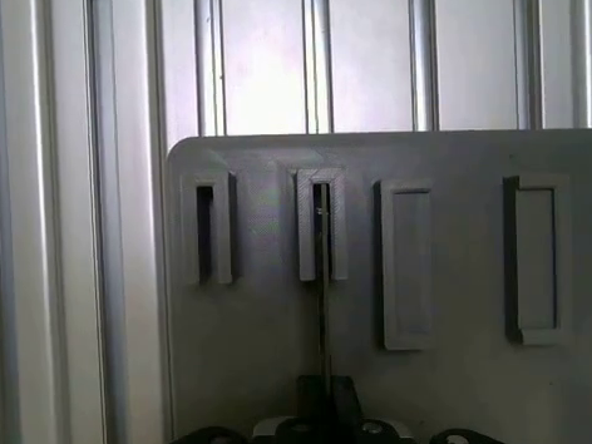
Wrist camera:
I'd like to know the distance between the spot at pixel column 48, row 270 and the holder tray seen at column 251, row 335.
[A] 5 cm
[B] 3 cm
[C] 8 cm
[C]
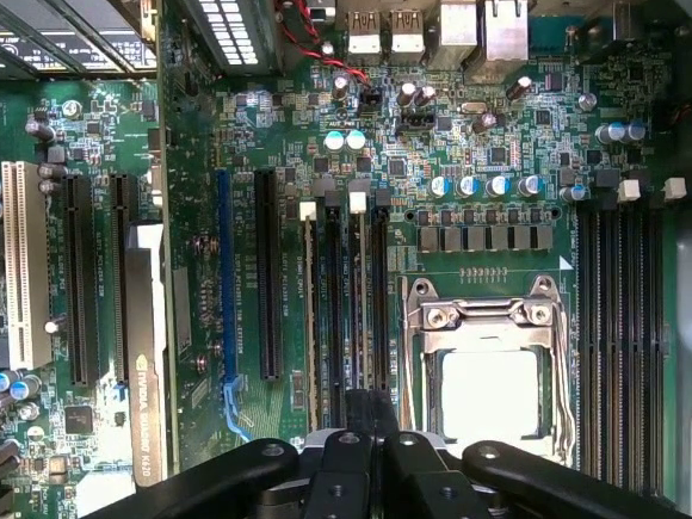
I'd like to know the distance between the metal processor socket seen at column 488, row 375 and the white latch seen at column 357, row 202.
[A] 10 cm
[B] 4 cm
[A]
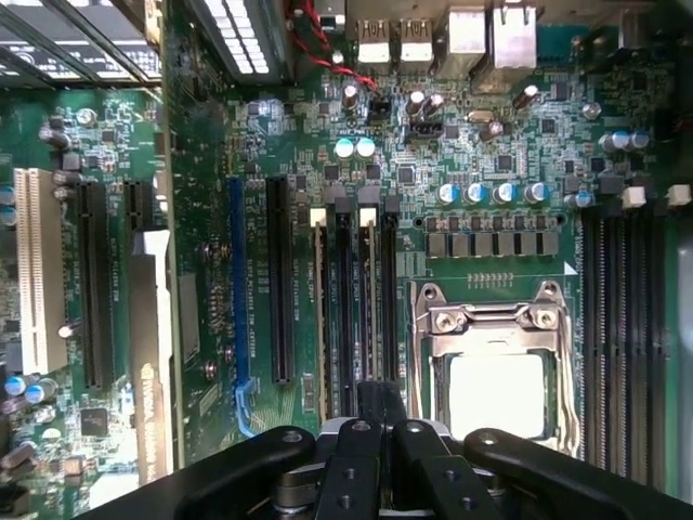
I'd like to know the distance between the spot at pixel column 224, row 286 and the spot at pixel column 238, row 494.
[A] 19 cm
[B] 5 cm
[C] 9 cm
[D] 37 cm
[C]
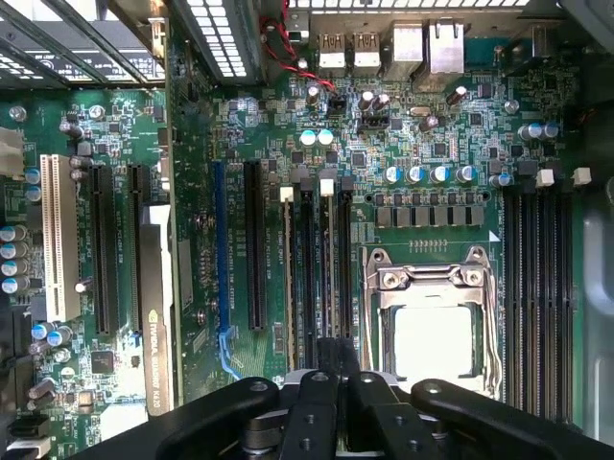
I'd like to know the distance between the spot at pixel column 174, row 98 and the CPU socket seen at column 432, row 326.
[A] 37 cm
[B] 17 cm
[B]
